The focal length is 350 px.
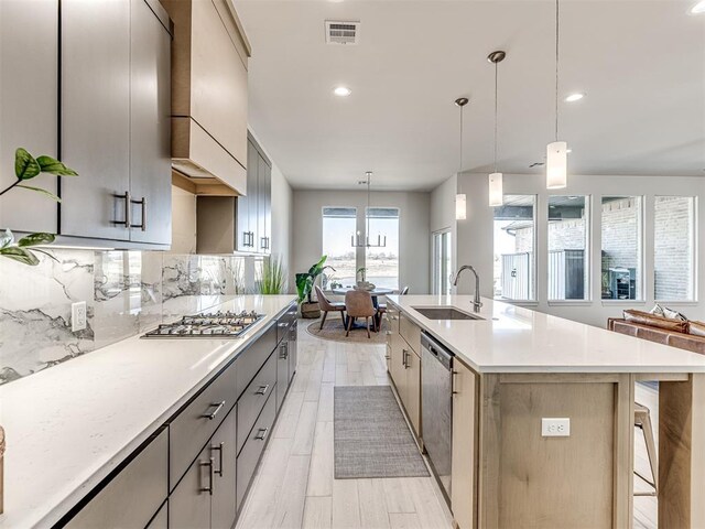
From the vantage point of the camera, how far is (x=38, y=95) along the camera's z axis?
0.86 metres

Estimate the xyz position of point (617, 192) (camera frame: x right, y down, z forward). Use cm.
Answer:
(503, -137, 661)

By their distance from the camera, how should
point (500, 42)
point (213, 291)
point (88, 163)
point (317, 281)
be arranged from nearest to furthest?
1. point (88, 163)
2. point (500, 42)
3. point (213, 291)
4. point (317, 281)

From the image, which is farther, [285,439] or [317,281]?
[317,281]

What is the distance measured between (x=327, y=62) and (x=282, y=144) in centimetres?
221

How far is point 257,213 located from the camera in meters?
3.40

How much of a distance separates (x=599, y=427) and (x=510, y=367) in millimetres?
469

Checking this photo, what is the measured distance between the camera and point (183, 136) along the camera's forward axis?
61.3 inches

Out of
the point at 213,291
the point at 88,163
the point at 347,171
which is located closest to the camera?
the point at 88,163

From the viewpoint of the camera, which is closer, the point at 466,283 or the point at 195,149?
the point at 195,149

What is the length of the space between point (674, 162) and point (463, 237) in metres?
3.57

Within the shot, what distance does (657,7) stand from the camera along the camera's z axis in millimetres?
2201

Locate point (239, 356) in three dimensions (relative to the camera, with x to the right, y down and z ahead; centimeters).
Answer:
(-56, 45, 172)

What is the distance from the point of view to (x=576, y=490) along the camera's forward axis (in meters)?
1.45

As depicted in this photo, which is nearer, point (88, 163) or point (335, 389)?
point (88, 163)

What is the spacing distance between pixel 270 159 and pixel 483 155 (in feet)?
10.9

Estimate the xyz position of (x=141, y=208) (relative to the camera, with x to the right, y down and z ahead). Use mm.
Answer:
(-807, -213, 1331)

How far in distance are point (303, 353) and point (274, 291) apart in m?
0.98

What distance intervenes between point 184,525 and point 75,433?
516 millimetres

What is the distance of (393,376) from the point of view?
3.57 m

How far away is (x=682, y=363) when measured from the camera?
4.64 ft

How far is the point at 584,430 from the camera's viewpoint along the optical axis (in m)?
1.45

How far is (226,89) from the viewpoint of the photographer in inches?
78.8
